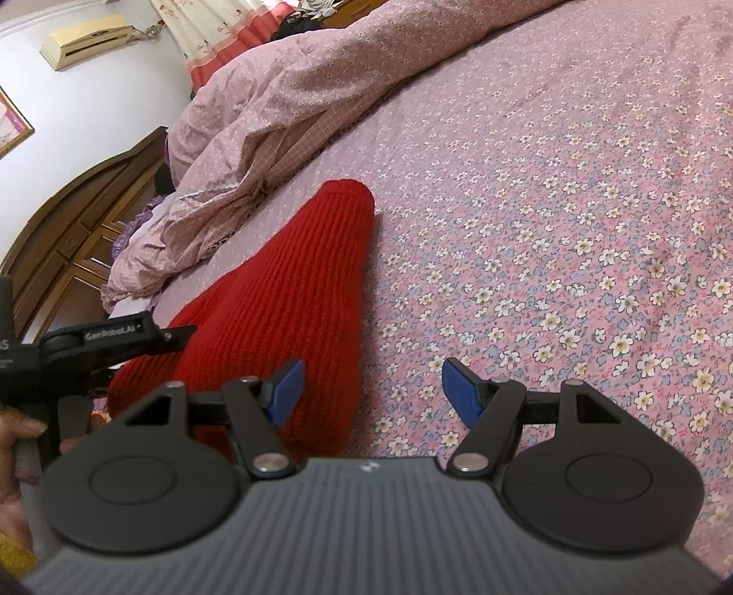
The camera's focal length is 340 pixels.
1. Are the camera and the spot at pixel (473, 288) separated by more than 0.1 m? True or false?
True
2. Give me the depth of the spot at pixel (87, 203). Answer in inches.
Approximately 48 in
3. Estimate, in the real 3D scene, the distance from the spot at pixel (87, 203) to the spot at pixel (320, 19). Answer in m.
Approximately 1.78 m
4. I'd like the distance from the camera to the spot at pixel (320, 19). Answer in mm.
Approximately 1731 mm
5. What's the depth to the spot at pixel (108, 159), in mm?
Approximately 1363 mm
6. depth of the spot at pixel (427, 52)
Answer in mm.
Approximately 507 mm
